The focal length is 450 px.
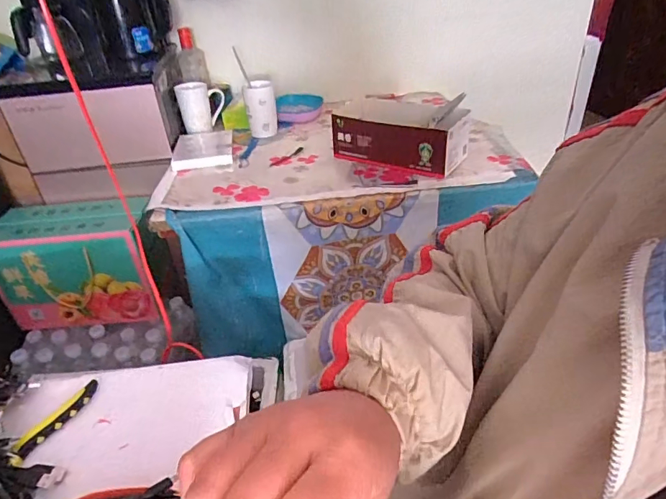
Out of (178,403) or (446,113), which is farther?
(446,113)

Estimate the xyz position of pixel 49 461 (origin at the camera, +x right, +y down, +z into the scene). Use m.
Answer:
(-0.272, 0.204, 0.437)

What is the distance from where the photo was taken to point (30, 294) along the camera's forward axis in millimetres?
980

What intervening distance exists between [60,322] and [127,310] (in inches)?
6.31

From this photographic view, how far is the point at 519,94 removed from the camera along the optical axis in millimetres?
1448

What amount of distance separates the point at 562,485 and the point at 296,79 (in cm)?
125.6

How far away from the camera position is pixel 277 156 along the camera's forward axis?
3.230 ft

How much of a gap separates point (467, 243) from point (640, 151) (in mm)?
152

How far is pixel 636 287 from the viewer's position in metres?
0.187

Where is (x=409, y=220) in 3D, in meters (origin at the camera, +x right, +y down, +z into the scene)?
(0.140, -0.053, 0.830)

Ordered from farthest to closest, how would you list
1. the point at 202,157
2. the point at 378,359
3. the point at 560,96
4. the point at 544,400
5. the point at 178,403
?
the point at 560,96 → the point at 202,157 → the point at 178,403 → the point at 378,359 → the point at 544,400

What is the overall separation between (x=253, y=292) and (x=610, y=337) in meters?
0.748

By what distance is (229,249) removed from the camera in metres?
0.837

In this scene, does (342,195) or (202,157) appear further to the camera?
(202,157)

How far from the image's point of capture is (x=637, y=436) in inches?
6.69

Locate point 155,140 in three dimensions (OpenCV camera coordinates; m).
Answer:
(-0.381, -0.234, 0.976)

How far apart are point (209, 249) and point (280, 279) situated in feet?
0.488

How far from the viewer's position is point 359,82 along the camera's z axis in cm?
128.6

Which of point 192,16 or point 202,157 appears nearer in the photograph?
point 202,157

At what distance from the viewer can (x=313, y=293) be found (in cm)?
90.8

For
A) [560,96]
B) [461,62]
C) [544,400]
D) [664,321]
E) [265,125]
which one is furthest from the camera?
[560,96]

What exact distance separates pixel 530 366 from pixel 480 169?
0.669 meters

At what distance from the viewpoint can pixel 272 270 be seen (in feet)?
2.900
